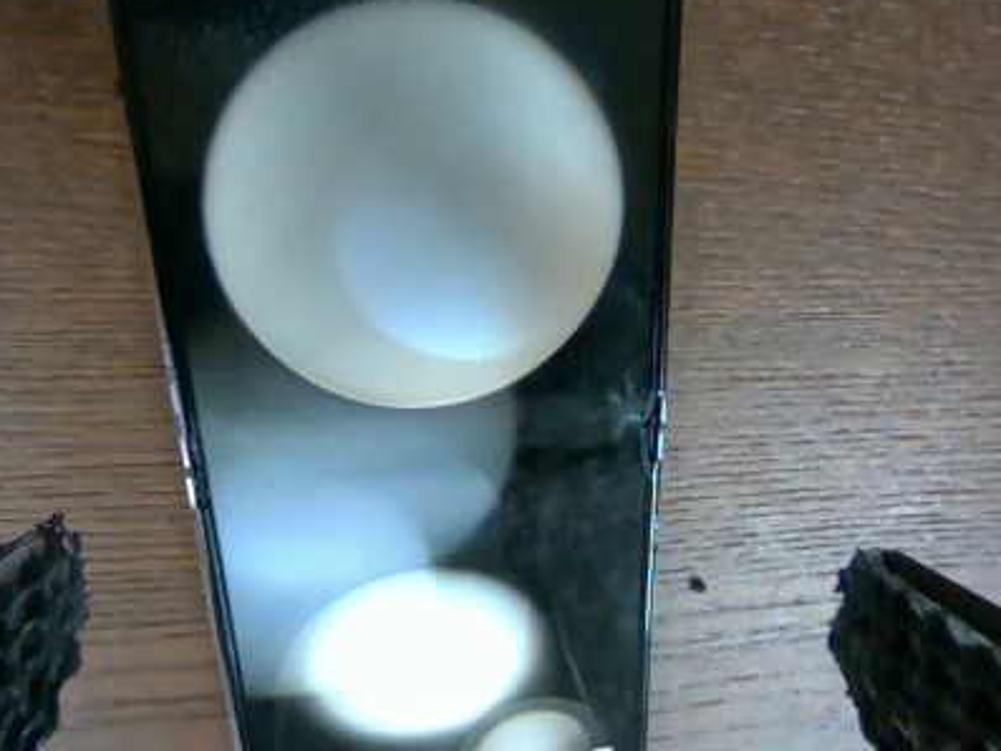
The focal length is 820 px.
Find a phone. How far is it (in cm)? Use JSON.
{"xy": [394, 3], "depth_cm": 10.1}
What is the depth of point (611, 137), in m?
0.11
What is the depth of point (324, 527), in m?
0.12
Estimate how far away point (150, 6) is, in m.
0.10
